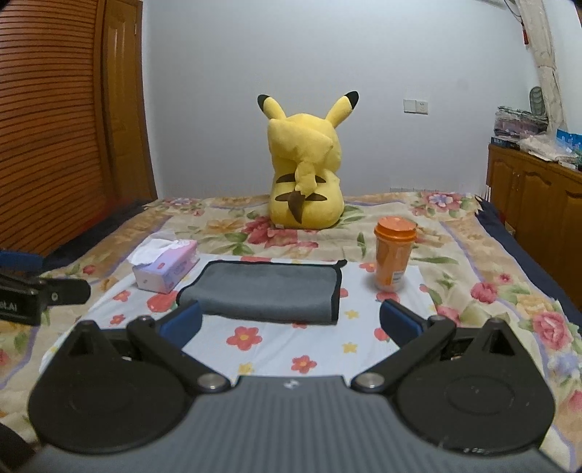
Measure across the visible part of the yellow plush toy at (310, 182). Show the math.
True span ~ 35.6 cm
Endpoints: (308, 114), (313, 229)
Span in pixels = sqrt((313 - 308)**2 + (229 - 114)**2) = 115 px
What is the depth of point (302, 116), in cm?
78.0
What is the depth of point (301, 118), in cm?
76.8
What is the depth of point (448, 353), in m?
0.079
